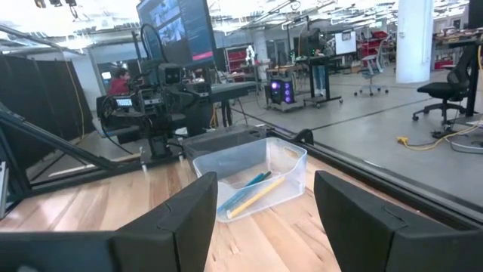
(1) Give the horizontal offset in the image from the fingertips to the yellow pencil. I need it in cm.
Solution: Left: 3.1 cm.
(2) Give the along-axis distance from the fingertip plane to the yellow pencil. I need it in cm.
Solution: 24.6 cm.
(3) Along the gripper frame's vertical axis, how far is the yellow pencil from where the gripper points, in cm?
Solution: Down: 21.0 cm.
